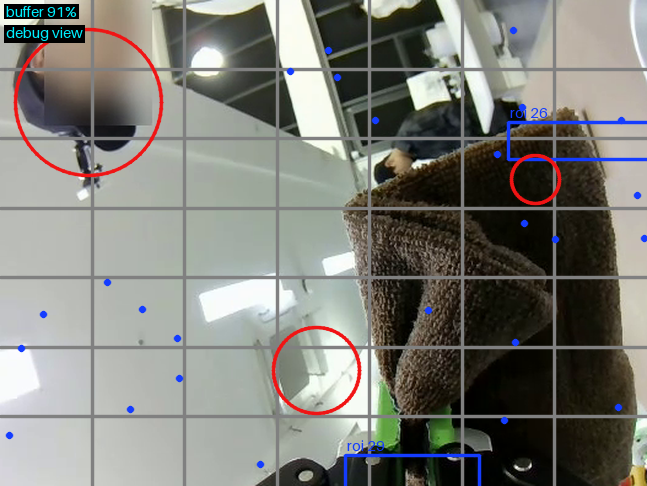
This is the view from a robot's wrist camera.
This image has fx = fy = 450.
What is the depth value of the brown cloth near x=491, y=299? Roughly 10 centimeters.
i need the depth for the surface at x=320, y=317 Roughly 379 centimeters.
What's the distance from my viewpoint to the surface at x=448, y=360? Roughly 11 centimeters.
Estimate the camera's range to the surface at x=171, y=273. Roughly 228 centimeters.
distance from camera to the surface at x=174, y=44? Roughly 519 centimeters.
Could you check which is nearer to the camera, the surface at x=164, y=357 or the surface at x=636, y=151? The surface at x=636, y=151.
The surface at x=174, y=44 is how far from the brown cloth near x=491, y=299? Roughly 604 centimeters.
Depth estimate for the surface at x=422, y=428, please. Roughly 11 centimeters.
